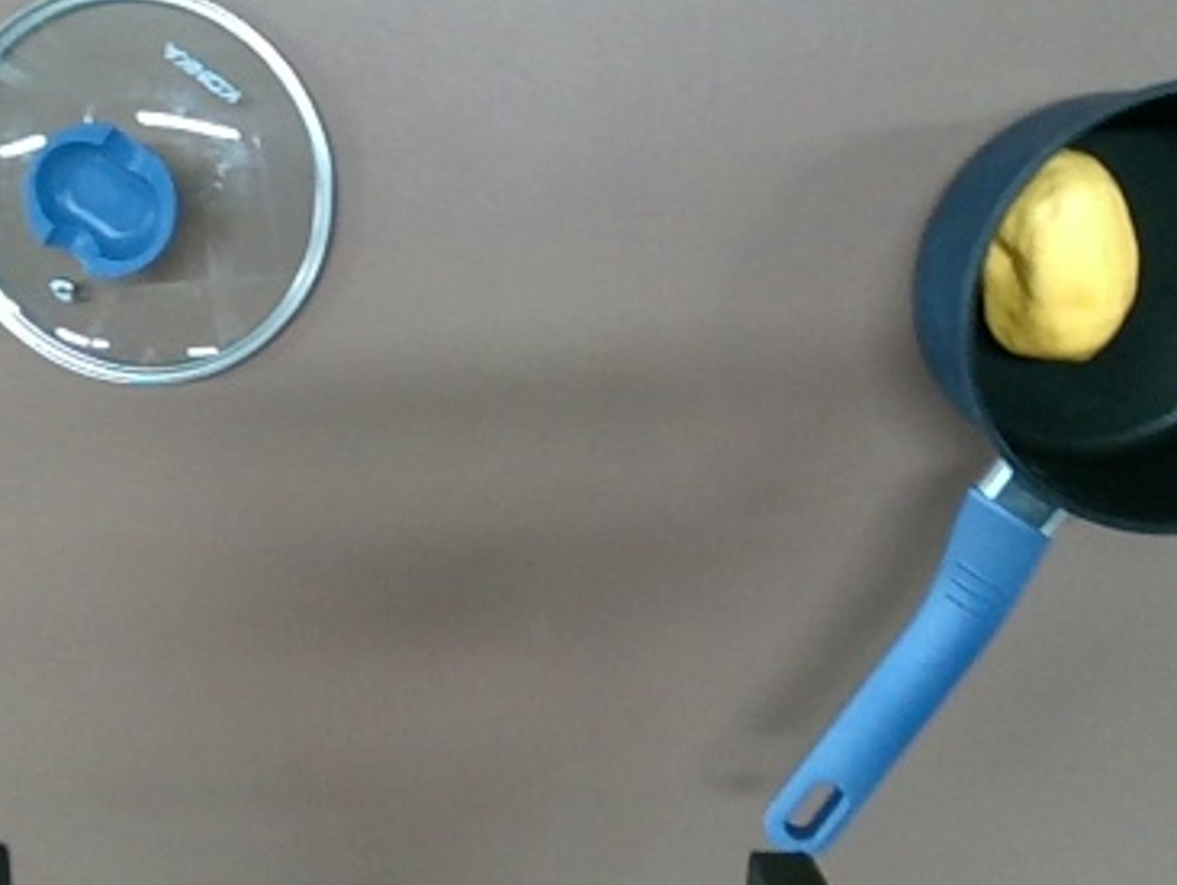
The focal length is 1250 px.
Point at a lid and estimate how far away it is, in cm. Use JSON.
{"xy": [136, 185], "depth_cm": 49.1}
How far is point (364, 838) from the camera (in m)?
0.607
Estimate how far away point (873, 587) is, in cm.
56.7
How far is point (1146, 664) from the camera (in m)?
0.569
